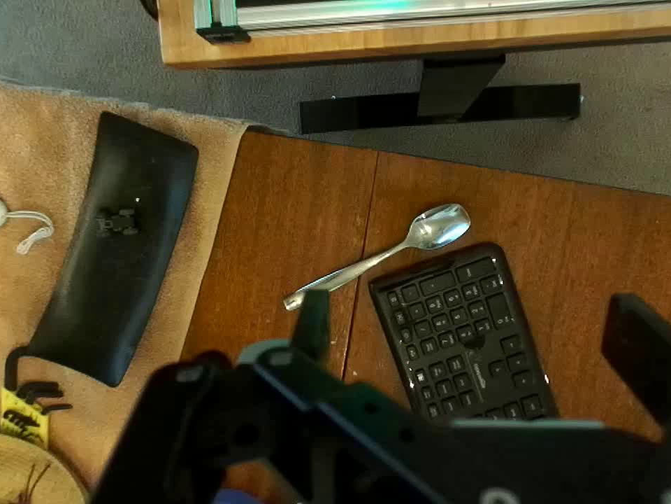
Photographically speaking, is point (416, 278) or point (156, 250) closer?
point (416, 278)

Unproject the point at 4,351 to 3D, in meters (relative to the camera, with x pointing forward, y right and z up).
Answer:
(0.586, -0.361, -0.108)

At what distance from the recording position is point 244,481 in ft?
1.885

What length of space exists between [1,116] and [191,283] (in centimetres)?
25.9

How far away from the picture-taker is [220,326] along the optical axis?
1.830 feet

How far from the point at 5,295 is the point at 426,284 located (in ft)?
1.484

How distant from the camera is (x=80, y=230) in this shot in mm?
540

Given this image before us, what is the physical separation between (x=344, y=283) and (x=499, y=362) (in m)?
0.176

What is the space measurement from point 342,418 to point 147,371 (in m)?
0.530

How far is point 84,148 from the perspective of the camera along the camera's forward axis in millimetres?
545

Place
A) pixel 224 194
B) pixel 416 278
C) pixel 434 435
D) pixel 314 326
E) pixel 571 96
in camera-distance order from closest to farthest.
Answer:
pixel 434 435 → pixel 314 326 → pixel 416 278 → pixel 224 194 → pixel 571 96

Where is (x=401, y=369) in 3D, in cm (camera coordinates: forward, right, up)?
(51.6, 6.7, -12.0)

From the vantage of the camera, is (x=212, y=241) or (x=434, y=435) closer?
(x=434, y=435)

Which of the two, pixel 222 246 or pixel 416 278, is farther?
pixel 222 246

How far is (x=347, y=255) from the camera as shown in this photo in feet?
1.749

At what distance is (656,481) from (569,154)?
1.312 m

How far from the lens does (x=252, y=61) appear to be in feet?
1.676

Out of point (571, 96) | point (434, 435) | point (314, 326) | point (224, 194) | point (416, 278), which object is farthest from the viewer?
point (571, 96)

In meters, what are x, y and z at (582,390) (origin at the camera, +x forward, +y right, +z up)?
(0.516, 0.256, -0.143)

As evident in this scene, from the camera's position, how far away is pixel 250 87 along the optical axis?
1339 mm

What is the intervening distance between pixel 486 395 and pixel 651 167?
1003mm

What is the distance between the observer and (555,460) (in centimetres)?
8.5

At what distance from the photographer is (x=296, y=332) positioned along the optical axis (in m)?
0.132
